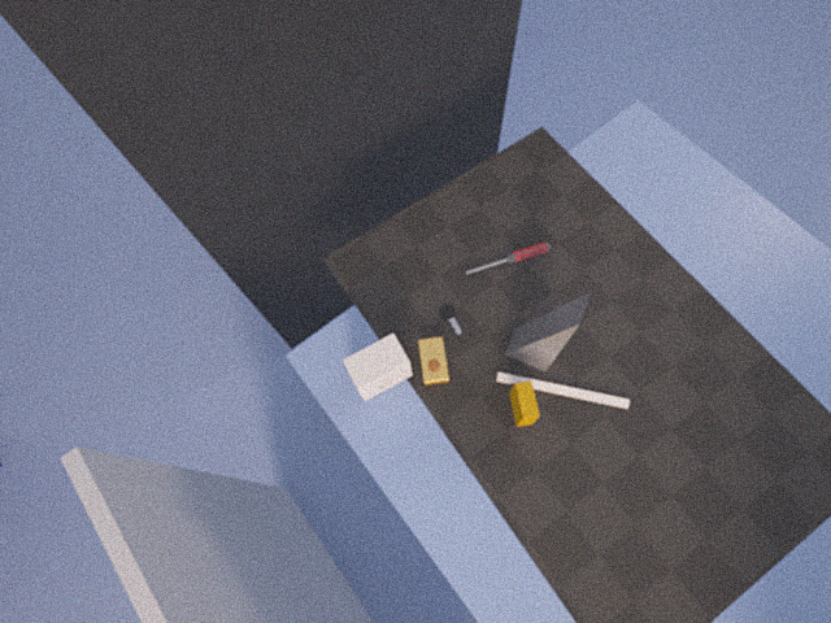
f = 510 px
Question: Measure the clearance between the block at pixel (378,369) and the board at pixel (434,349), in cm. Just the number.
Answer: 1.5

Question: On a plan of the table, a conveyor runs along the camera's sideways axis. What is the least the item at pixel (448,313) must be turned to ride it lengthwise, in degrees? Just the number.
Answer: 64

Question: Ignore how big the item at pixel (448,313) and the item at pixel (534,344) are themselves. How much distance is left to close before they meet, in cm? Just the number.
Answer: 6.8

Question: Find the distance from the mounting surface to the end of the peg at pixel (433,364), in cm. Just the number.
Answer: 0.6

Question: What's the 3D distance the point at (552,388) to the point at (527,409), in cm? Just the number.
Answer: 7.8

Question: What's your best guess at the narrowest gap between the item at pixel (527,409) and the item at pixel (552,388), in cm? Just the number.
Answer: 0.6

